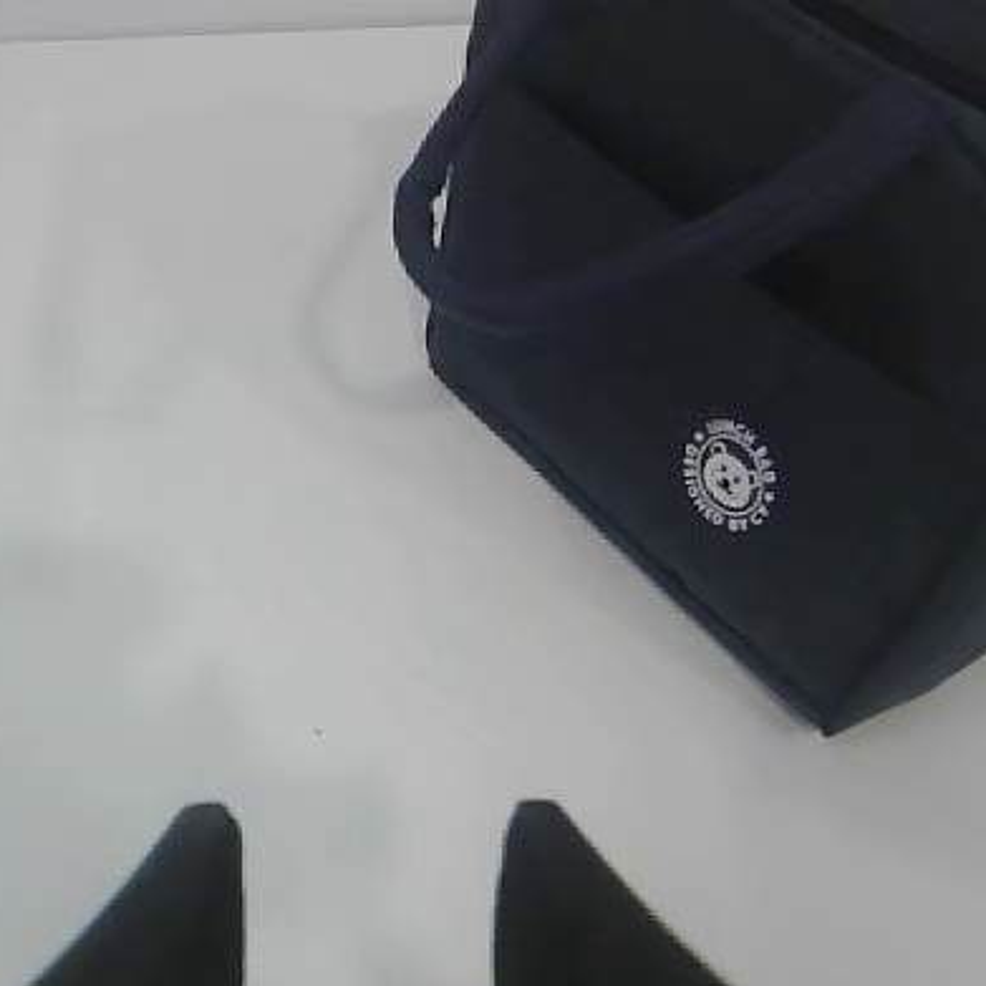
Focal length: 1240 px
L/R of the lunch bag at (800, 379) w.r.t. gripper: right
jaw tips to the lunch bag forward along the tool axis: 229 millimetres
